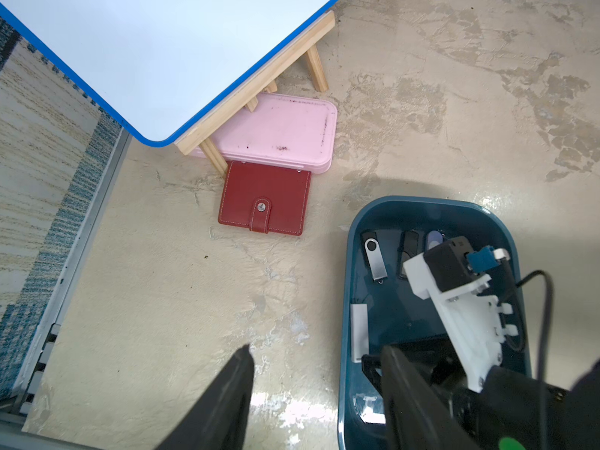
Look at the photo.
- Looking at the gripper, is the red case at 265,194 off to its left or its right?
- Left
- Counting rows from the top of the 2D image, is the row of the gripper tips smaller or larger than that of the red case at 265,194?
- Larger
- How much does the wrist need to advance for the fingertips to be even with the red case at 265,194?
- ~224 millimeters
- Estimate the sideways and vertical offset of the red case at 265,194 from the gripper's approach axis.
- 68 millimeters left; 25 millimeters down
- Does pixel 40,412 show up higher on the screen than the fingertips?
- No
